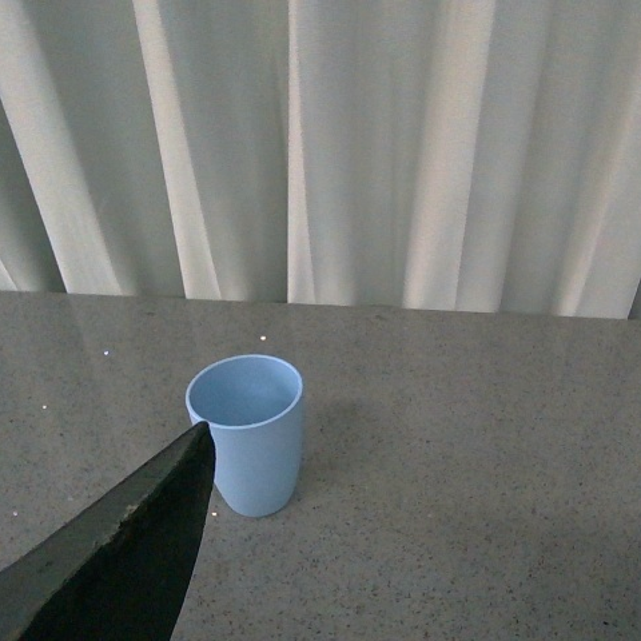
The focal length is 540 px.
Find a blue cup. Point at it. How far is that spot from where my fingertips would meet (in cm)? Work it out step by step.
Where the fingertips would meet: pixel (428, 440), depth: about 10.2 cm
Blue cup: pixel (246, 433), depth: about 34.0 cm
Forward = object depth - fingertip depth = 34.0 - 10.2 = 23.8 cm
Right of the fingertips: about -9.5 cm
Down from the fingertips: about 4.6 cm
Total distance = sqrt(forward^2 + right^2 + down^2) = sqrt(23.8^2 + (-9.5)^2 + 4.6^2) = 26.0 cm
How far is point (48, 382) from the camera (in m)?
0.540
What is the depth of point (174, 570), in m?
0.084
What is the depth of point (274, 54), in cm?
54.7
